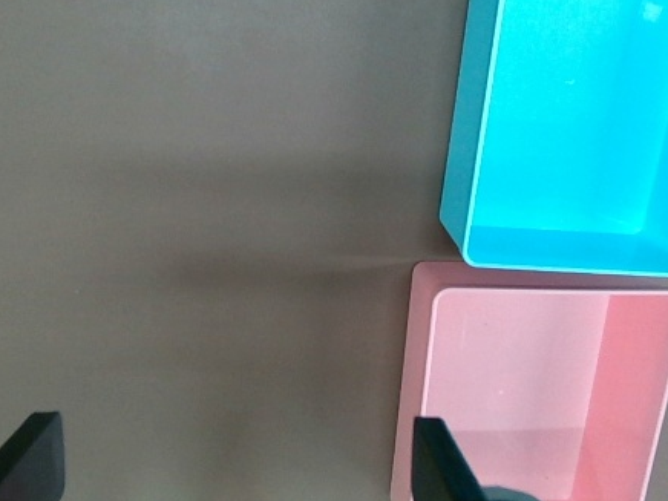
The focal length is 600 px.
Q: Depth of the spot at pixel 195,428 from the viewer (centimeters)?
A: 65.5 centimeters from the camera.
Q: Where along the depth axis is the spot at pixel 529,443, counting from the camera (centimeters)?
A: That's 71.7 centimeters.
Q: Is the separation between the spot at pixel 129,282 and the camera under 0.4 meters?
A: No
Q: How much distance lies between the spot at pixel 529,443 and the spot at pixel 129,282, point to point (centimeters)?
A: About 48.8 centimeters apart.
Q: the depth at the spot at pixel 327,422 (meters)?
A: Estimated at 0.675 meters.
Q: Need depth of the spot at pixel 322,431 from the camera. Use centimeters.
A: Around 67.8 centimeters.
